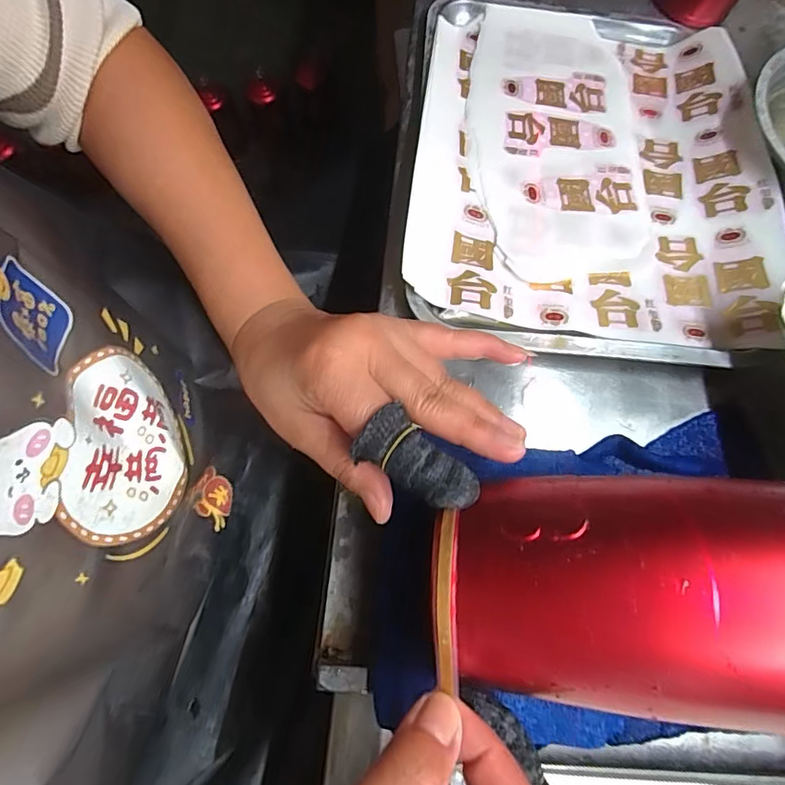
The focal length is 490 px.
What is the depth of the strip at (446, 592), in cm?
18.1
